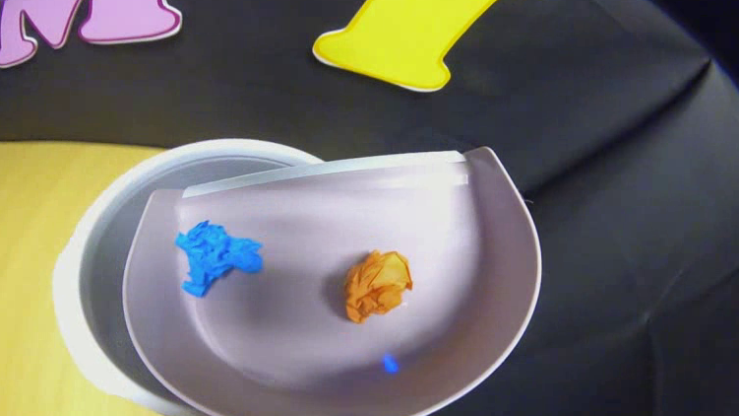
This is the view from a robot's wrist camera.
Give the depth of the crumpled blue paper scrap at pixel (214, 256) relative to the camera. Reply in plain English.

From where the picture was taken, the crumpled blue paper scrap at pixel (214, 256) is about 0.157 meters away.

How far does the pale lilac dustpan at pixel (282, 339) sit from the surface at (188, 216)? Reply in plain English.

The distance separating the surface at (188, 216) and the pale lilac dustpan at pixel (282, 339) is roughly 0.101 meters.

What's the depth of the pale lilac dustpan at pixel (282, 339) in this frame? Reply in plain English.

The distance between the lens and the pale lilac dustpan at pixel (282, 339) is 0.140 meters.

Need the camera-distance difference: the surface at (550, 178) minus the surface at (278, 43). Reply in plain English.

Subtracting the depth of the surface at (278, 43) from that of the surface at (550, 178) gives 0.166 meters.

